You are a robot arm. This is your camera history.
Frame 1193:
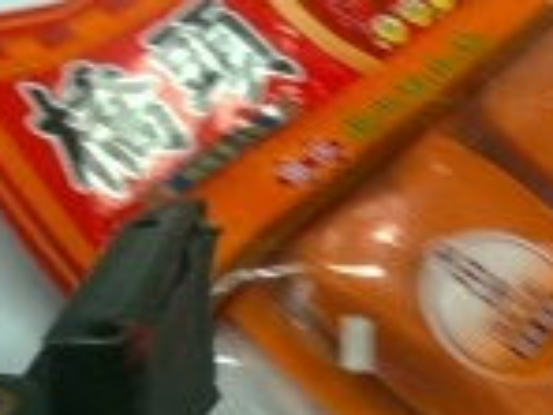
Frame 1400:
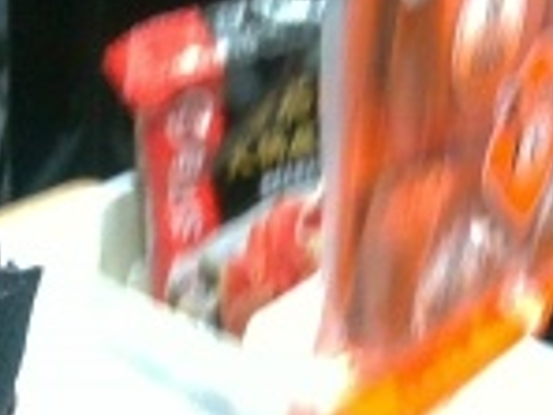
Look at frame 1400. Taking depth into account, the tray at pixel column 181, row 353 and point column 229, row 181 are 100mm apart.
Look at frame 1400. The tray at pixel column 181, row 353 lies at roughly 457mm from the camera.
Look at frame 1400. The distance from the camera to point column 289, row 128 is 460mm.
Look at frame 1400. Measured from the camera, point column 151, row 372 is 482mm away.
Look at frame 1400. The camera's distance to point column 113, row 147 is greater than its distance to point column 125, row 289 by 1179mm.
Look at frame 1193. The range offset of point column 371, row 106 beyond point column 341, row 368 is 39mm.
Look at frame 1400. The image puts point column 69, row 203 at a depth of 665mm.
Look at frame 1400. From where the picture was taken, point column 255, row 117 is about 442mm away.
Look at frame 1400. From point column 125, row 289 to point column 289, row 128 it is 135mm.
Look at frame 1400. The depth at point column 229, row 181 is 452mm.
